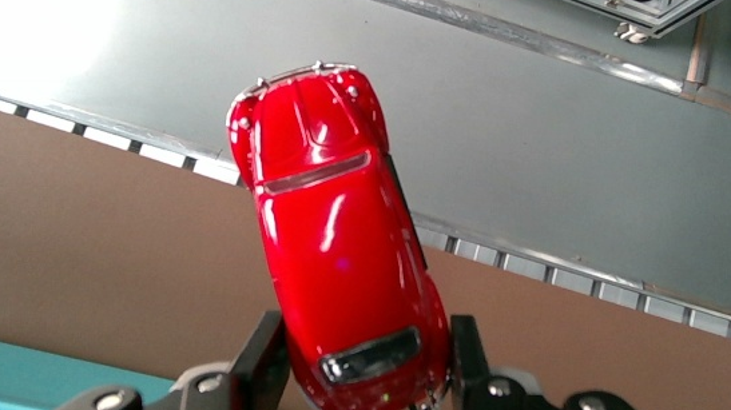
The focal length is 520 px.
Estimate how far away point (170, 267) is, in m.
0.36
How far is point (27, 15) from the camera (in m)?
1.10
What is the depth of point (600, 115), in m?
1.23
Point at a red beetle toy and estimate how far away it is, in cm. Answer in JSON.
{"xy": [368, 334], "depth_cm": 12.7}
